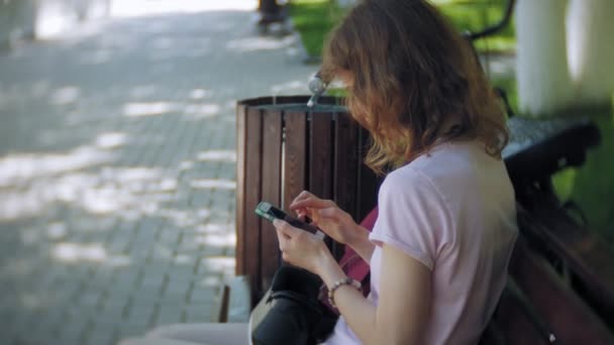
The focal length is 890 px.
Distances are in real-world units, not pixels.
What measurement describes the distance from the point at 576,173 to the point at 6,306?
10.7 feet

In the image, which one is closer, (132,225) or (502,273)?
(502,273)

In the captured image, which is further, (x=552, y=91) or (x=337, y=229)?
(x=552, y=91)

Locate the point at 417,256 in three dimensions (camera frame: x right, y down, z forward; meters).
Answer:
(0.23, 0.17, 1.83)

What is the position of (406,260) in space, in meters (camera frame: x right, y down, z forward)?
(0.21, 0.18, 1.84)

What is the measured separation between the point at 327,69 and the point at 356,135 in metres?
1.10

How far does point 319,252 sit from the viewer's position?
2.13 metres

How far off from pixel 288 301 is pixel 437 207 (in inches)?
24.4

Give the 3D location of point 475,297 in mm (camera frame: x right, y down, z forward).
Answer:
(376, 279, 1987)

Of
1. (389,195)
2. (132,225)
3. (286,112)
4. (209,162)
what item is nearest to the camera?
(389,195)

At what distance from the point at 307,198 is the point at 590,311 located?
0.92 metres

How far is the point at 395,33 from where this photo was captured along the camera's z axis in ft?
6.50

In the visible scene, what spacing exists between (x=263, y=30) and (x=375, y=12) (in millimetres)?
13337

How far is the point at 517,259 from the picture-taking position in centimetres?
228

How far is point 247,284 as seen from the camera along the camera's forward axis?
3492 millimetres

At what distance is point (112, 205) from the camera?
637 centimetres

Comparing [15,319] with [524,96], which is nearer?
[15,319]

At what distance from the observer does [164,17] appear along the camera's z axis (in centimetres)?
1764

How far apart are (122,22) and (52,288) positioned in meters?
13.0

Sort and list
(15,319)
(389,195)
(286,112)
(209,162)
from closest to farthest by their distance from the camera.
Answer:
(389,195) → (286,112) → (15,319) → (209,162)

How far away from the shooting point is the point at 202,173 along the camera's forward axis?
719cm

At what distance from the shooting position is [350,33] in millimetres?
2029

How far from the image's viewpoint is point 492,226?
1.92 metres
